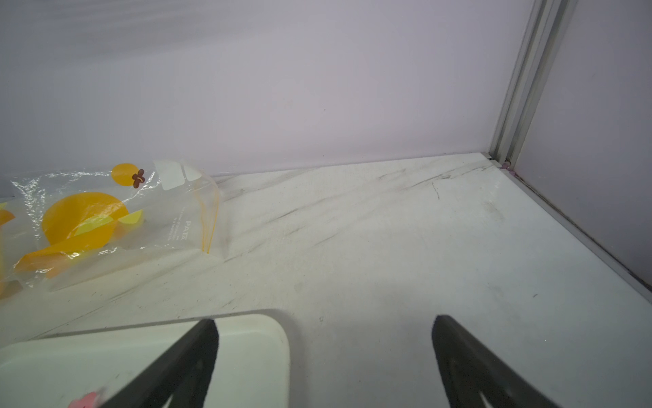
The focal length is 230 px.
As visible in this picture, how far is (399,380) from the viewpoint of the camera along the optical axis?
0.158 meters

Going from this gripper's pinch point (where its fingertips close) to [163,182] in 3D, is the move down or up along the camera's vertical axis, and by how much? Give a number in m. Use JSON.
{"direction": "up", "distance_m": 0.071}

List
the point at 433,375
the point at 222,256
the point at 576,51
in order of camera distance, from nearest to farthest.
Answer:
the point at 433,375
the point at 222,256
the point at 576,51

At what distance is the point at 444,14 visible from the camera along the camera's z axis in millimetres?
314

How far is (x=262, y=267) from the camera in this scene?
24.7 centimetres

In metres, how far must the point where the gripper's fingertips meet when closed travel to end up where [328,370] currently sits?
0.097

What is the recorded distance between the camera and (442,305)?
7.66 inches

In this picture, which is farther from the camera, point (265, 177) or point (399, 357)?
point (265, 177)

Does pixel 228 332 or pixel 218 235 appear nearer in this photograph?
pixel 228 332

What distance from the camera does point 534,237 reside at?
240 mm

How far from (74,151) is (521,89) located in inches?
31.21

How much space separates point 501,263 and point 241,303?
251mm

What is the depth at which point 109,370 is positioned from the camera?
0.585 feet

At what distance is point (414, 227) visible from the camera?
0.884ft

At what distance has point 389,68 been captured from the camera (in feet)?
1.149

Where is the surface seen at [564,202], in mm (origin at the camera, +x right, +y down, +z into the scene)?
(334, 5, 313)

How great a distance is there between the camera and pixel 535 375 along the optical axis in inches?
6.02

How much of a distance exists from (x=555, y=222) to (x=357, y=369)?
0.868 feet

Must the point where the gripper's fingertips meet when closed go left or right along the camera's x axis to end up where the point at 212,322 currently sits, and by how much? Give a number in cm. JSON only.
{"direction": "left", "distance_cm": 4.5}

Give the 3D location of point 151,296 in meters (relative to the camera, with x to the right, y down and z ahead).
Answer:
(-0.171, 0.092, 0.231)

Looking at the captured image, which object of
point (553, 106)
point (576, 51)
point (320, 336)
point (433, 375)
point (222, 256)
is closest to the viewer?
point (433, 375)

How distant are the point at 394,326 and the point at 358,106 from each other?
0.309 meters

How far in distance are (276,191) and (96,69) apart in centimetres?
34.2

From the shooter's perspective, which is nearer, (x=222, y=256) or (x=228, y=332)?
(x=228, y=332)

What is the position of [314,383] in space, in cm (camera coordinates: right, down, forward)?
(-0.4, 12.1, 16.1)

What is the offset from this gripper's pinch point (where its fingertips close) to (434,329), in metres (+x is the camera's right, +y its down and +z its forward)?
(0.047, 0.000, 0.001)

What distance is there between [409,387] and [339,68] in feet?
1.199
